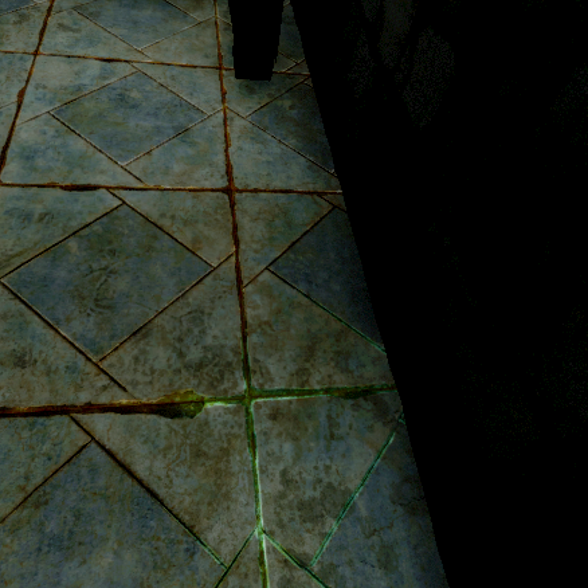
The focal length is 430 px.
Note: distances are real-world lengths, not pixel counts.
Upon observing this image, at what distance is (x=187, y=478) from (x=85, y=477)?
0.36 metres

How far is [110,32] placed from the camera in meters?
3.03

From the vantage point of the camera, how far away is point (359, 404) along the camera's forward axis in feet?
6.10

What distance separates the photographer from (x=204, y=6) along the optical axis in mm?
3466

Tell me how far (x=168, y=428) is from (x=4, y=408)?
617mm

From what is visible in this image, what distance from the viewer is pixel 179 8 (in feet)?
11.1

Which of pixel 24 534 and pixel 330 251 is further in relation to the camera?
pixel 330 251

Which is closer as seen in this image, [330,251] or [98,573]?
[98,573]

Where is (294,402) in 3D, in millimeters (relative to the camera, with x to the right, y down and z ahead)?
(-1, 456, 1812)

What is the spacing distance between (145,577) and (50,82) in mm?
2777

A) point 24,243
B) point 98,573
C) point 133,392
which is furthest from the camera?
point 24,243

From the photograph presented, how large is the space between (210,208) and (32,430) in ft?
4.35

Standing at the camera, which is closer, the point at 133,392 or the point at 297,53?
the point at 133,392

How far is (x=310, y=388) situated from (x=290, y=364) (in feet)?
0.45

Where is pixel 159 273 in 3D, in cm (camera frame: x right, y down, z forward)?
(-65, -10, 203)

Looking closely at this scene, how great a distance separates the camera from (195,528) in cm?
150

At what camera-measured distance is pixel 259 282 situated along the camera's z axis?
2.11 metres

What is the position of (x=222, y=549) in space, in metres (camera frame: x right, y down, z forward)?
(-0.25, 0.89, 1.48)

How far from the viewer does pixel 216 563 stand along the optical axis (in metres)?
1.45

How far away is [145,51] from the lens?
2983 millimetres

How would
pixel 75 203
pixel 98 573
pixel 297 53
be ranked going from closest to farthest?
pixel 98 573 < pixel 75 203 < pixel 297 53

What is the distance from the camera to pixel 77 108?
8.36 ft

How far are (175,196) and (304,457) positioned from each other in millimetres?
1488
